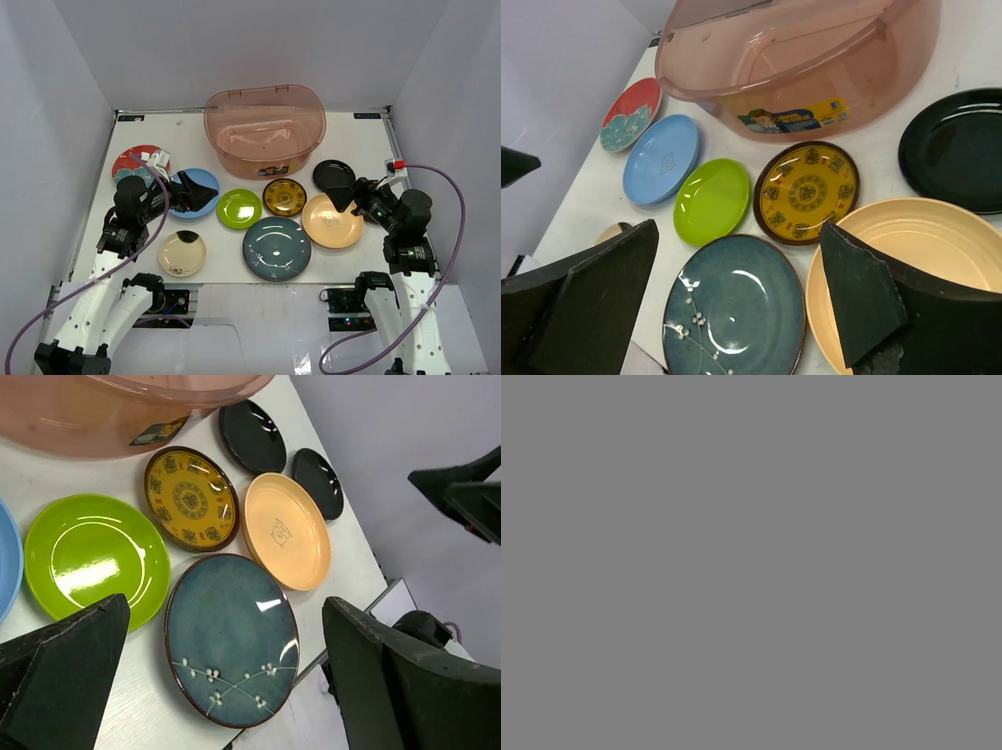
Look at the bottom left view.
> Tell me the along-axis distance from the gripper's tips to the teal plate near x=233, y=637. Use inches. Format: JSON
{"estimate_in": 5}
